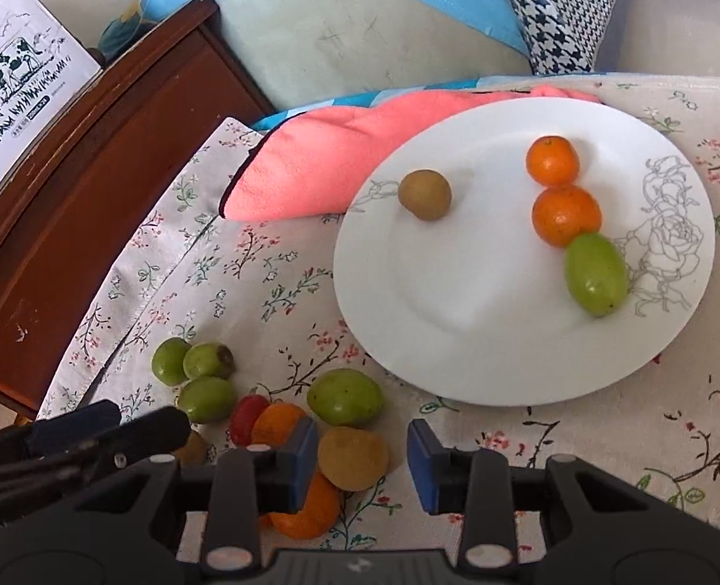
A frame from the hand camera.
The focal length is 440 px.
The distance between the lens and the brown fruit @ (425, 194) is 24 cm.
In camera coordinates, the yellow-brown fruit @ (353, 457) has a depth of 17 cm.
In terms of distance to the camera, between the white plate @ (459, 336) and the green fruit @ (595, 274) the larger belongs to the white plate.
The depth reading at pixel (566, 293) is 19 cm.
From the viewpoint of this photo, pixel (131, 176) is 40 cm away.
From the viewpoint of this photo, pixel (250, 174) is 34 cm away.
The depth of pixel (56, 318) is 36 cm.
